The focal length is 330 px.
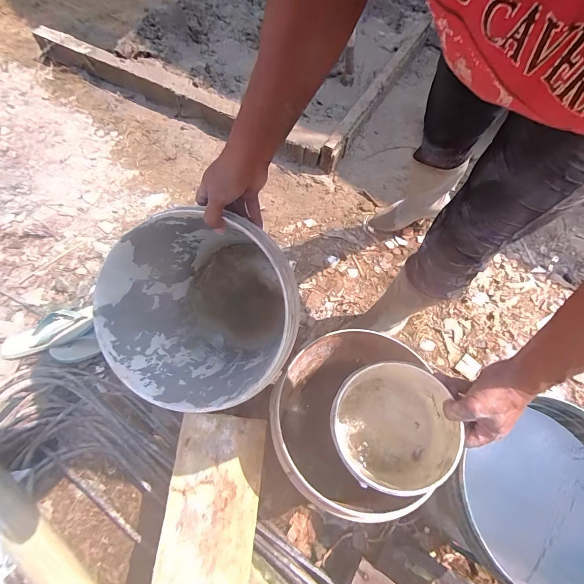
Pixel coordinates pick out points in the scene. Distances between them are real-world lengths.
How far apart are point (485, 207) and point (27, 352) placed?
1.11 m

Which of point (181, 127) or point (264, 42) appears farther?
point (181, 127)

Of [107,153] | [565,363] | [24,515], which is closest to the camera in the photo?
[565,363]

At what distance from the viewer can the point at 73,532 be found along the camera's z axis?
0.73 meters

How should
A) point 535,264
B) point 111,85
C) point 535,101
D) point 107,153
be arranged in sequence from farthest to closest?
point 111,85, point 107,153, point 535,264, point 535,101

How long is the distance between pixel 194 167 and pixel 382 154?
0.84 m

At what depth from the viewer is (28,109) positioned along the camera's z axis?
58.29 inches

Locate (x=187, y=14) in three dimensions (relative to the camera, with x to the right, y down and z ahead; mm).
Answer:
(-524, -1397, 1654)

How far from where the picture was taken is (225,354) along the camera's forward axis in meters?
0.73

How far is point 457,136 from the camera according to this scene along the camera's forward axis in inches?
28.55

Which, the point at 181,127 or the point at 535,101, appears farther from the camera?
the point at 181,127

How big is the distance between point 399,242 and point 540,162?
2.552 ft

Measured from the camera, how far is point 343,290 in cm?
111.0

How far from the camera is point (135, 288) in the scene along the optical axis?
0.59 meters

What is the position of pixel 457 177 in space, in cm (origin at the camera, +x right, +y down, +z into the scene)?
(51.3, -35.5, 101.7)

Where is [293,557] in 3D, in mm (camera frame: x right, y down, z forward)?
(4, 563, 698)

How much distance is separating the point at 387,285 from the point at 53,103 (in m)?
1.71

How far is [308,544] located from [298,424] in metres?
0.26

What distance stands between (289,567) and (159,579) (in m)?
0.27

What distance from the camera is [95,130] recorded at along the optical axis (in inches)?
56.59

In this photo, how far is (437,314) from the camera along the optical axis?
3.524 feet

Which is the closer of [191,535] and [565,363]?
[565,363]

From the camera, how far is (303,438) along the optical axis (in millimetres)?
821
